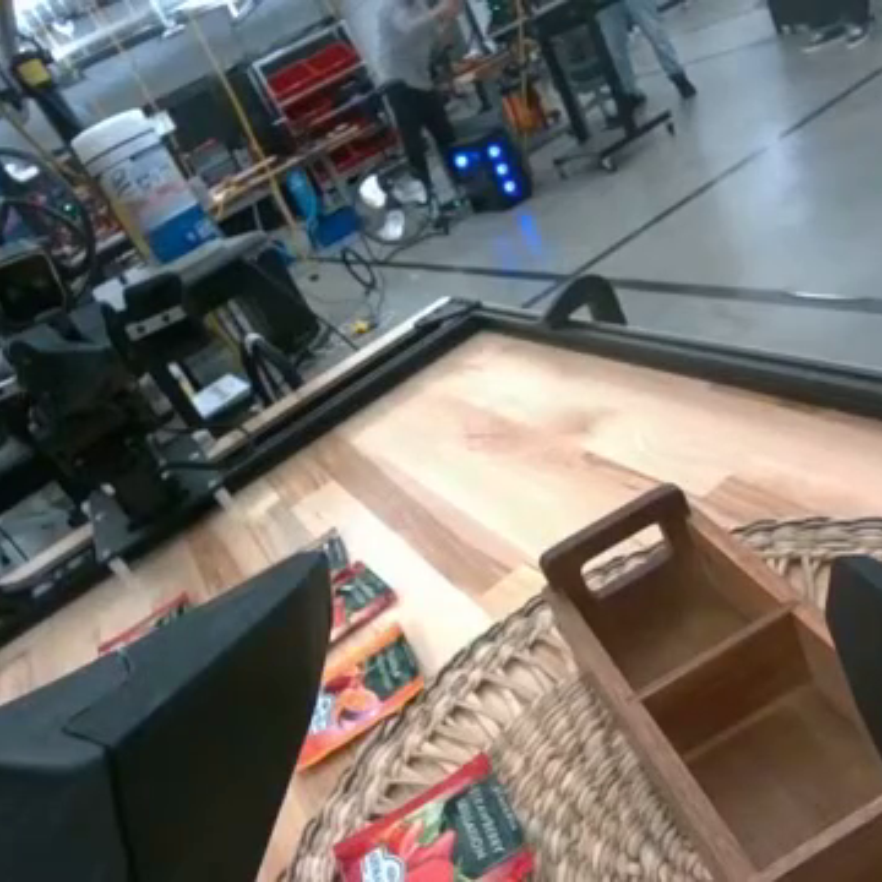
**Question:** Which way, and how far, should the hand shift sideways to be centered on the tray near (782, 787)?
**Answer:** 84 mm to the right

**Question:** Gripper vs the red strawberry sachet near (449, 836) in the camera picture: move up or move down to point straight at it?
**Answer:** Down

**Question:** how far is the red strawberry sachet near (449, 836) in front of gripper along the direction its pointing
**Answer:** 152 mm

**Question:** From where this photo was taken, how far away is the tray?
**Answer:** 270 mm

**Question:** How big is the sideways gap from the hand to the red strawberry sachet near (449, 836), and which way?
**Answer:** 34 mm to the left

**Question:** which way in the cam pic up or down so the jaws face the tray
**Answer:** Down

